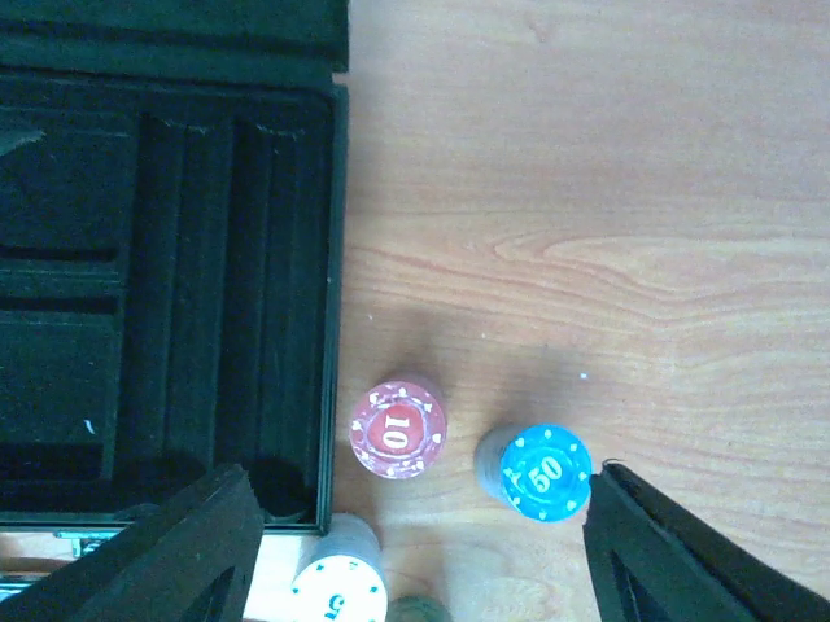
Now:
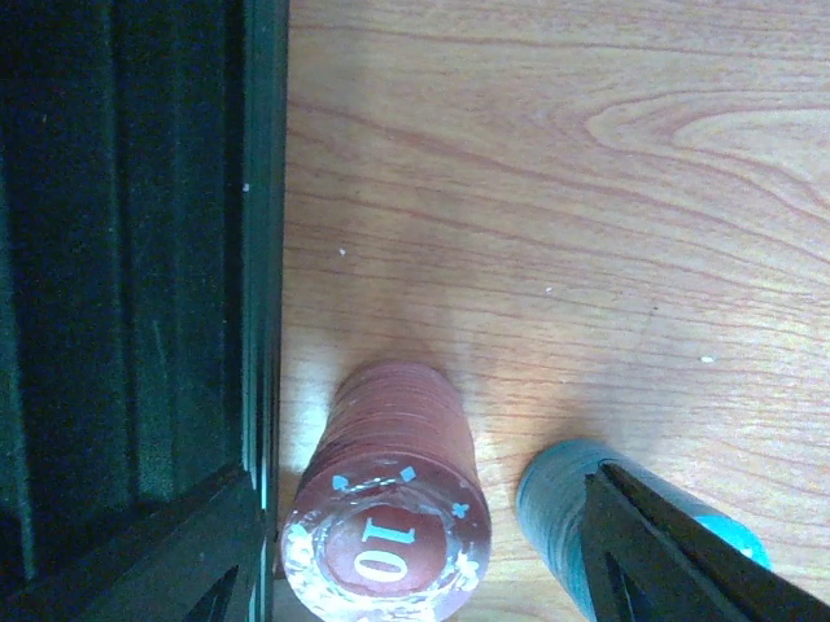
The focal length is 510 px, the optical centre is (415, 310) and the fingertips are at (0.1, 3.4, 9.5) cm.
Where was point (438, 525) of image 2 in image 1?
[419, 415]
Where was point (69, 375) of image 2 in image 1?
[232, 379]
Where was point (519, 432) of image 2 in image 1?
[473, 420]
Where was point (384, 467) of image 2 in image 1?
[391, 388]
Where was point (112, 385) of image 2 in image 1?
[251, 387]
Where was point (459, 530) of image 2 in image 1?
[425, 418]
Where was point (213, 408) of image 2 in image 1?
[304, 398]
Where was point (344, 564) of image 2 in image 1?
[378, 439]
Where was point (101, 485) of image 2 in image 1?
[242, 442]
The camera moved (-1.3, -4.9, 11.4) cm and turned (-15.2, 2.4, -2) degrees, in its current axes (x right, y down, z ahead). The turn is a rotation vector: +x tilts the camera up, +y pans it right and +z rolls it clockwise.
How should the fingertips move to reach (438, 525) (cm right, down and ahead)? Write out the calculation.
Match in image 1: (419, 415)
Lens distortion: small
Corrected for the turn = (419, 415) rotated by (15.2, -2.4, 2) degrees = (396, 278)
Shift in y = 278 - 525 = -247 px
Pixels from centre = 278 - 310 = -32 px
Depth = (focal length * move down - pixels from centre * move ahead) / shift = (510 * (-4.9) - (-32) * 11.4) / (-247) = (-2499 - (-364.8)) / (-247) = -2134.2 / (-247) = 8.6 cm
Right of the camera = (x - centre x) * depth / focal length = (438 - 415) * 8.6 / 510 = 0.4 cm
Down from the camera = (y - centre y) * depth / focal length = (525 - 310) * 8.6 / 510 = 3.6 cm
Offset = (right, down, depth) - fingertips = (0.4, 3.6, 8.6) - (0.1, 3.4, 9.5) = (0.3, 0.2, -0.9) cm
Would closing now pinch that exact spot? yes
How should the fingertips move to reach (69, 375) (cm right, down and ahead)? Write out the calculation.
Match in image 1: (232, 379)
Lens distortion: small
Corrected for the turn = (232, 379) rotated by (15.2, -2.4, 2) degrees = (207, 236)
Shift in y = 236 - 375 = -139 px
Pixels from centre = 236 - 310 = -74 px
Depth = (focal length * move down - pixels from centre * move ahead) / shift = (510 * (-4.9) - (-74) * 11.4) / (-139) = (-2499 - (-843.6)) / (-139) = -1655.4 / (-139) = 11.9 cm
Right of the camera = (x - centre x) * depth / focal length = (69 - 415) * 11.9 / 510 = -8.1 cm
Down from the camera = (y - centre y) * depth / focal length = (375 - 310) * 11.9 / 510 = 1.5 cm
Offset = (right, down, depth) - fingertips = (-8.1, 1.5, 11.9) - (0.1, 3.4, 9.5) = (-8.2, -1.9, 2.4) cm
Would closing now pinch that exact spot? no
